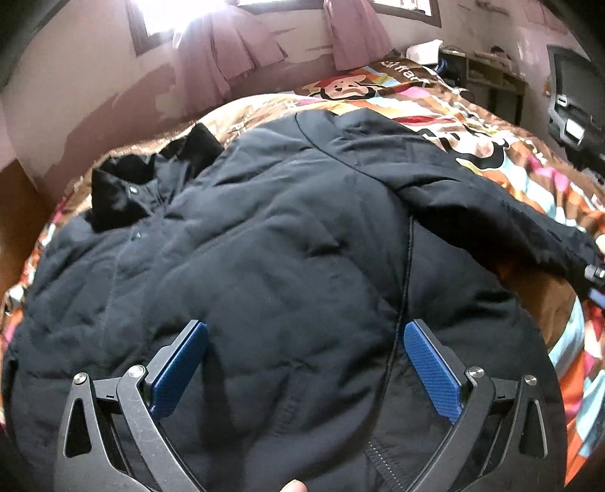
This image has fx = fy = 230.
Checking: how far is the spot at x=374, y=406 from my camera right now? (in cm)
8.2
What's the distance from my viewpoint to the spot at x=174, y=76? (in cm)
63.1
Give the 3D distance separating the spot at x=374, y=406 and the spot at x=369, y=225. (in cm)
9.3
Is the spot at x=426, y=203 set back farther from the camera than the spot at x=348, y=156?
no
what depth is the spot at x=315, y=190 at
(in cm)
14.5
